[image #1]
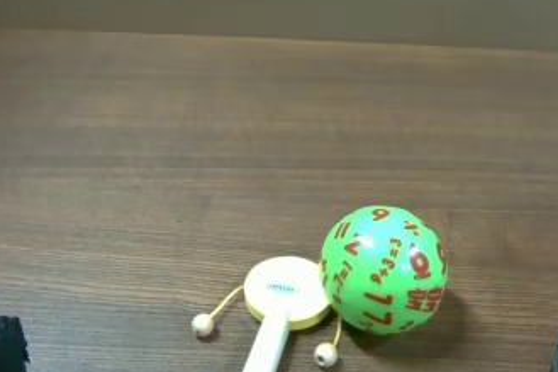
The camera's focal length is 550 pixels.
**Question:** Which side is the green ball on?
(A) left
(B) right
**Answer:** B

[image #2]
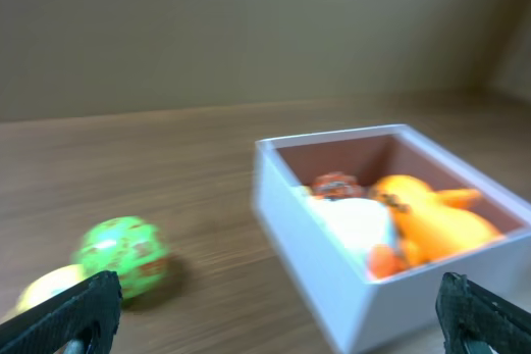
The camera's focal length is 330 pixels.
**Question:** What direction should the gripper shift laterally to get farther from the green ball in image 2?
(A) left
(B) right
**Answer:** B

